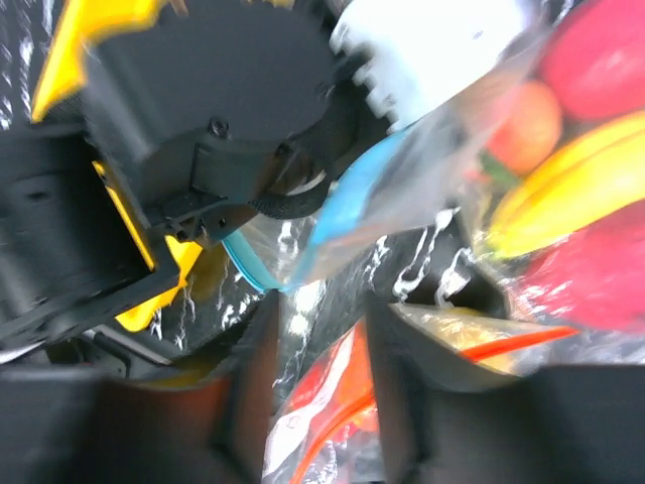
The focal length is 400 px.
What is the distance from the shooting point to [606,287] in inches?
9.35

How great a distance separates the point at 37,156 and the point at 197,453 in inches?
5.37

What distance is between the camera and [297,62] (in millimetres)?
128

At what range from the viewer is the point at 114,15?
1.381 feet

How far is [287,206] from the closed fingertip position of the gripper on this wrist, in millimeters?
46

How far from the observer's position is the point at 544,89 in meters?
0.26

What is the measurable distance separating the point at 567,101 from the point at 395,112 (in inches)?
5.58

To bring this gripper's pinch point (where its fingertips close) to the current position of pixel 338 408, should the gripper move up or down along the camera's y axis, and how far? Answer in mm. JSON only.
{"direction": "down", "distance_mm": 72}

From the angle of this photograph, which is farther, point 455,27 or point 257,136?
point 455,27

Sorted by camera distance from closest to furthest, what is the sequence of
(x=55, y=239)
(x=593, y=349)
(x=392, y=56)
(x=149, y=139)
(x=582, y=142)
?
(x=149, y=139)
(x=55, y=239)
(x=392, y=56)
(x=582, y=142)
(x=593, y=349)

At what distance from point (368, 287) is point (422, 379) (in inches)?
12.87

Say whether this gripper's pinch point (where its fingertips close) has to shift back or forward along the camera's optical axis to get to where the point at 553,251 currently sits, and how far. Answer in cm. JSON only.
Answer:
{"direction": "forward", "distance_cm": 9.6}

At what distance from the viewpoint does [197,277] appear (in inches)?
18.44

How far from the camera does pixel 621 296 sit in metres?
0.23

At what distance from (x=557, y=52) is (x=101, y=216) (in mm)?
281

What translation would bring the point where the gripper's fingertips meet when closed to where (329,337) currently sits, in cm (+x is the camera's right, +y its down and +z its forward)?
(0.4, 7.7, 26.8)

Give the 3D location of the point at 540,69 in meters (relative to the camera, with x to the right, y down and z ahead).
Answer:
(0.143, -0.118, 0.261)

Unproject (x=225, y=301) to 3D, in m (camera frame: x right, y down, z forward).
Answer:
(-0.118, 0.065, 0.459)

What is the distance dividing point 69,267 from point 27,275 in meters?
0.01

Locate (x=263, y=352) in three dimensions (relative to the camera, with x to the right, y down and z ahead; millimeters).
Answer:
(-17, 28, 104)

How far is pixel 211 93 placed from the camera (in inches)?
4.51

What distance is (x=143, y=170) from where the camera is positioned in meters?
0.11

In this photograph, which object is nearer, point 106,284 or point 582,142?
point 106,284

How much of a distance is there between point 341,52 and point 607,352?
0.28 meters

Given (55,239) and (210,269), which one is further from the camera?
(210,269)

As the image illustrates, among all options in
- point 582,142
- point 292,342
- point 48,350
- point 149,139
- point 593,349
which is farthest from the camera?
point 48,350

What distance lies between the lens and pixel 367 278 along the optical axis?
1.284 ft
